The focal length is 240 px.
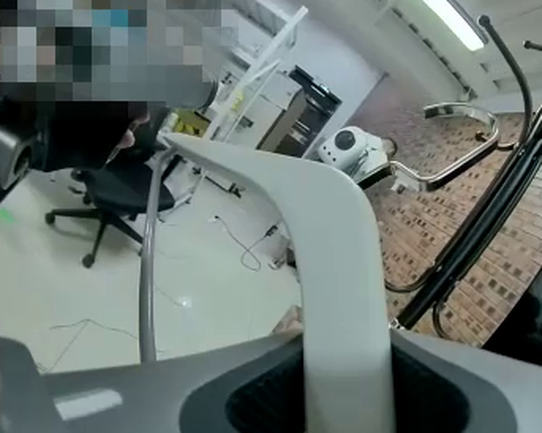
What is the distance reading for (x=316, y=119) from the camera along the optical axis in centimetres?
508.1

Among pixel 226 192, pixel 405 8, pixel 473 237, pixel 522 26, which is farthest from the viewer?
pixel 226 192

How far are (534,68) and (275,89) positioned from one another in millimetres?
2608

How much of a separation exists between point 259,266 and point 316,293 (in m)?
1.933

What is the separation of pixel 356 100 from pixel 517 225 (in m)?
4.865

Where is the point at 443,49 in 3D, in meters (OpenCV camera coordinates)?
(1.406, -1.543, 1.466)

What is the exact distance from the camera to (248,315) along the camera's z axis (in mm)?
1455

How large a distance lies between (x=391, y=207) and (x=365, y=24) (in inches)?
70.47

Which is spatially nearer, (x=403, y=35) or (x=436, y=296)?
(x=436, y=296)

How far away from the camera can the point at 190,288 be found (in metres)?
1.413

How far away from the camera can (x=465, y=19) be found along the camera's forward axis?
0.808 m

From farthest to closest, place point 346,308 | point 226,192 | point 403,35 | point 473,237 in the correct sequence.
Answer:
point 226,192 → point 403,35 → point 473,237 → point 346,308

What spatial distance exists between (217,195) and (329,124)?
3.500 meters

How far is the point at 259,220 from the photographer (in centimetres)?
275.6

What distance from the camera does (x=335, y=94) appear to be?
481.4 cm

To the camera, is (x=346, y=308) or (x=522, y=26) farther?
(x=522, y=26)

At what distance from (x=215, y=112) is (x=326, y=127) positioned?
4015mm

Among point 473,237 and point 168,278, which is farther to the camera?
point 168,278

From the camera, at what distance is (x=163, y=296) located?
4.134 ft

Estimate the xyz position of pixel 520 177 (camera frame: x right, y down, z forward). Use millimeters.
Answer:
(322, -54, 197)

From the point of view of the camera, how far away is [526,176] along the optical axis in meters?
0.192

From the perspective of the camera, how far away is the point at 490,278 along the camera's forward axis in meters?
0.804

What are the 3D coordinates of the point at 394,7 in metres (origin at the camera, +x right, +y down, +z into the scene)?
(0.942, -1.930, 1.521)
